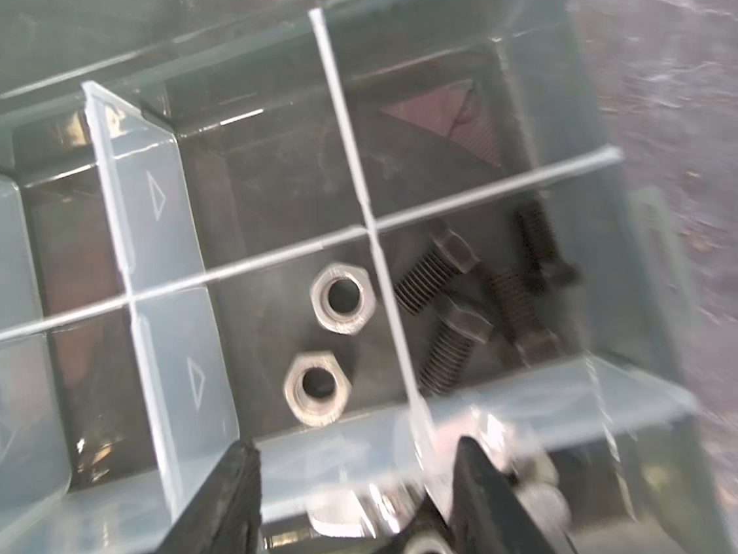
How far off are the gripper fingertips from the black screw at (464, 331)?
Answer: The fingertips are 71 mm from the black screw at (464, 331).
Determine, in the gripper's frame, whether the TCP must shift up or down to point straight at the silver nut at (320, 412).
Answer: In the gripper's own frame, the vertical direction toward the silver nut at (320, 412) is down.
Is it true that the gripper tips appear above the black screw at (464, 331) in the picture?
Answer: No.
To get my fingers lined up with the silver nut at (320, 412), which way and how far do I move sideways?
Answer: I'd say 11 mm to the left.
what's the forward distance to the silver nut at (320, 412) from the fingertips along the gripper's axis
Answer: 57 mm ahead.
